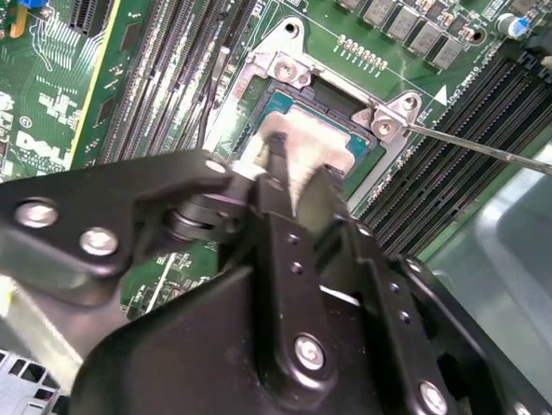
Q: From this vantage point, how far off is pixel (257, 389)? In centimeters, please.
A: Approx. 6 cm.
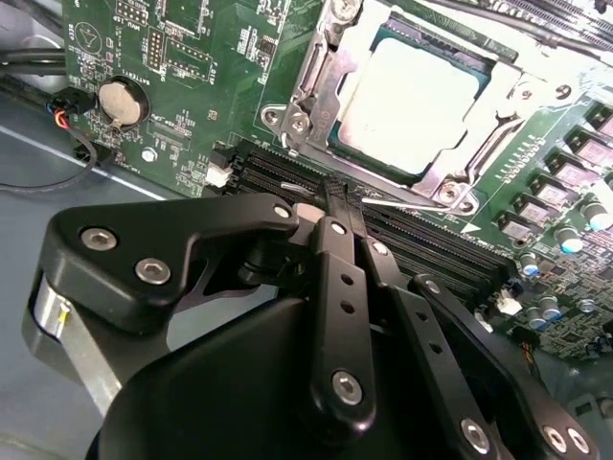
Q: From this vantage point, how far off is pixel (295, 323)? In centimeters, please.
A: Approx. 8 cm.
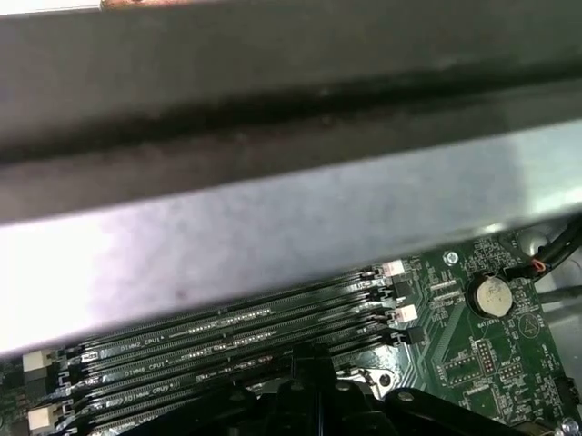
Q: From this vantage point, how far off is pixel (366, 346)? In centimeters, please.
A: Approx. 17 cm.
